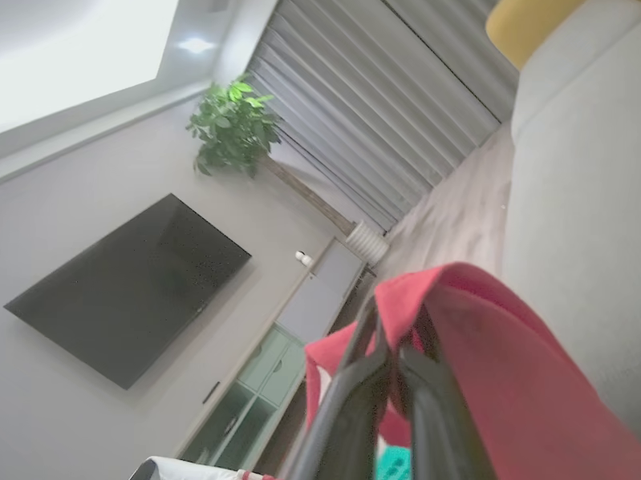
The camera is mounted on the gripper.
Estimate how far from the lens point (288, 308) is.
(1) 429 cm (2) 1118 cm (3) 266 cm (4) 693 cm
=> (3) 266 cm
Depth-wise, point (286, 322) or point (472, 10): which comes first?
(1) point (286, 322) (2) point (472, 10)
=> (1) point (286, 322)
Check: point (523, 102) nearer than 200 cm to camera?
(1) Yes (2) No
=> (1) Yes
What is the Euclidean distance between point (288, 308) and point (98, 98)?
(1) 96 cm (2) 202 cm (3) 46 cm (4) 426 cm
=> (2) 202 cm
Answer this for the image: point (98, 98) closer to the camera than point (127, 294)?
(1) Yes (2) No
=> (2) No
Point (523, 102) and point (51, 468): distance?
(1) 265 cm (2) 165 cm (3) 428 cm (4) 690 cm
=> (1) 265 cm
Need depth of point (51, 468) from the camera.
(1) 374 cm (2) 725 cm (3) 193 cm
=> (3) 193 cm
